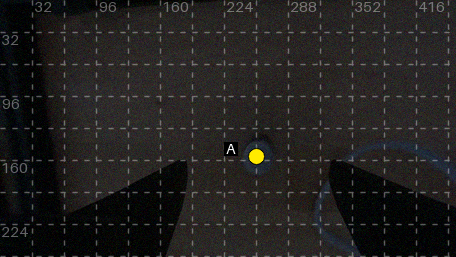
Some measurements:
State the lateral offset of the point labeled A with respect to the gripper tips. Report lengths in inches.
Should be 0.2 inches right.

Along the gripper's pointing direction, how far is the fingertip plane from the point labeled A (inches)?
About 0.9 inches.

